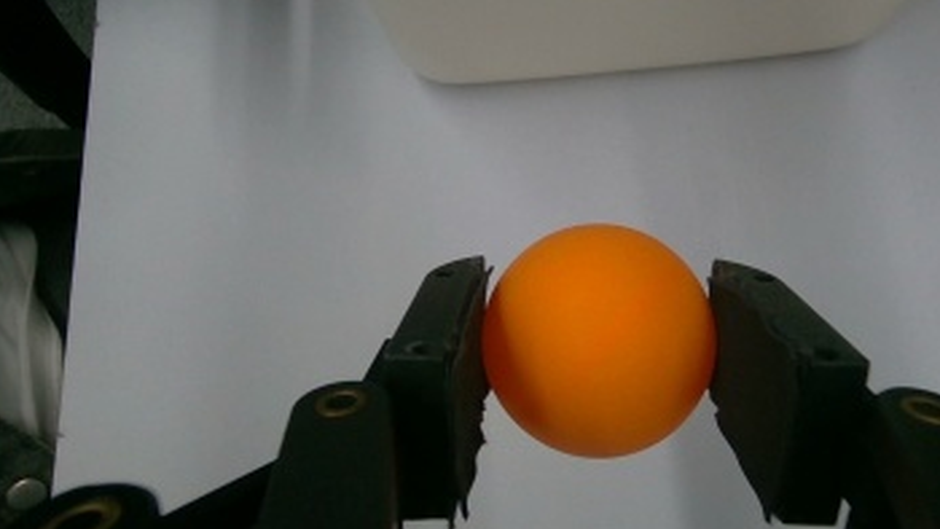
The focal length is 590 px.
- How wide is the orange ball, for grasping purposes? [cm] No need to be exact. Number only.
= 3
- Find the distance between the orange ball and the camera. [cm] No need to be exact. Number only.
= 7
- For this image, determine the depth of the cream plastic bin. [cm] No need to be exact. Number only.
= 22
